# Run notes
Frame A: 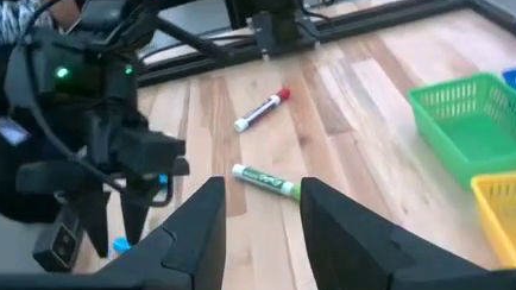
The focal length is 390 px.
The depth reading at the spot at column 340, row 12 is 869 mm.
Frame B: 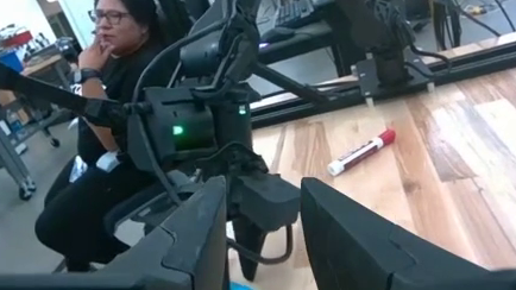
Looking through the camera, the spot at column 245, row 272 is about 456 mm away.
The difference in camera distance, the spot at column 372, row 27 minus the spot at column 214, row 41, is 271 mm.
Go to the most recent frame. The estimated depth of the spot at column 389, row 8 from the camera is 701 mm.
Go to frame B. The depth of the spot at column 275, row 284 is 428 mm.
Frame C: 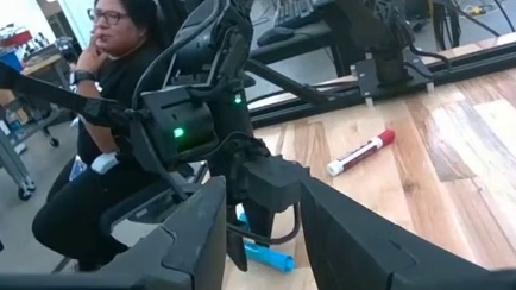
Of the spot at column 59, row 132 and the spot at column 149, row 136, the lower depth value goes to the spot at column 149, row 136.
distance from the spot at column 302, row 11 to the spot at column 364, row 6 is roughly 659 mm
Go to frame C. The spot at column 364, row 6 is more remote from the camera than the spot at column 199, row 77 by 242 mm.
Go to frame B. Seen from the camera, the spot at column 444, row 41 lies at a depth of 1574 mm.
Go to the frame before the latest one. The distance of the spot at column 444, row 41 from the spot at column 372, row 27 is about 1072 mm.
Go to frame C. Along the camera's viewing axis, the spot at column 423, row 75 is 721 mm out.
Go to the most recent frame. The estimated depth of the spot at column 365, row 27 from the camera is 672 mm.
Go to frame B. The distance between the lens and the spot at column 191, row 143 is 380 mm.
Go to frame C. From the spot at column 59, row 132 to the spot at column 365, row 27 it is 4523 mm.
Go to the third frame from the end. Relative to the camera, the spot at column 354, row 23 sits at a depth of 810 mm.
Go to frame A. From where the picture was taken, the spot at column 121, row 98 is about 402 mm away.
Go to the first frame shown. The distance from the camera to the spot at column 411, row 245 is 70 mm.
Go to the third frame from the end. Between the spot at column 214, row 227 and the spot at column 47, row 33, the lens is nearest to the spot at column 214, row 227.
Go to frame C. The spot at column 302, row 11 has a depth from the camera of 1259 mm.
